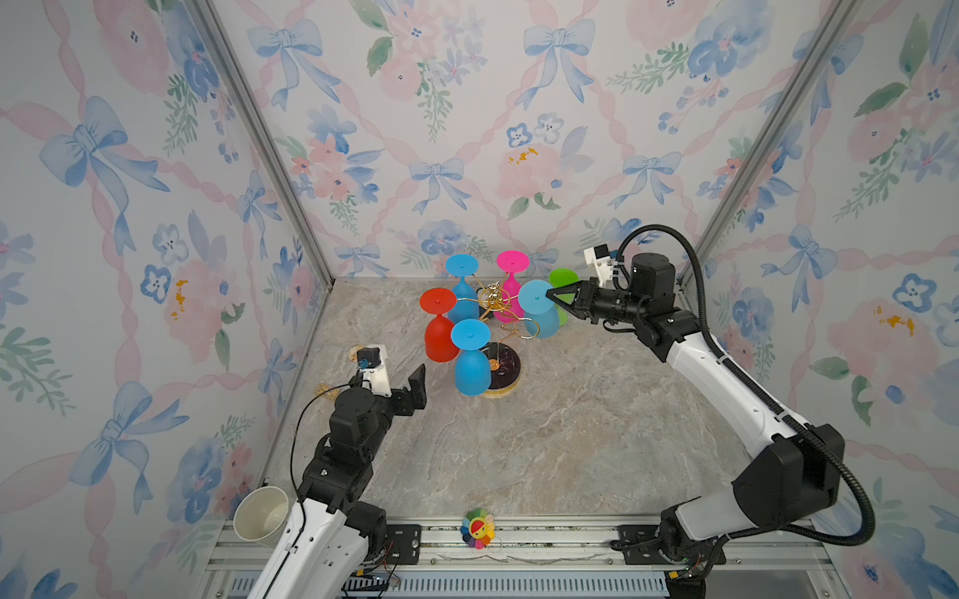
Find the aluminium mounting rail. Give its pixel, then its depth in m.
(526, 560), 0.740 m
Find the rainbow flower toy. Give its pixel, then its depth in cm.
(478, 529), 77.0 cm
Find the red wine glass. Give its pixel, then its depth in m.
(438, 301), 0.773 m
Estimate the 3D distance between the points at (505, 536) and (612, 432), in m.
0.351
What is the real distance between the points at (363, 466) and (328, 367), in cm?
53.6
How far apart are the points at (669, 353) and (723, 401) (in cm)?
10.1
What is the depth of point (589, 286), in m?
0.670
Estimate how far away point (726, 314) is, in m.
1.069
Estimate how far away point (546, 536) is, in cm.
77.7
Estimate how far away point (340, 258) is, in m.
1.204
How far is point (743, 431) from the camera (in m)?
0.476
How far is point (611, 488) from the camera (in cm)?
83.4
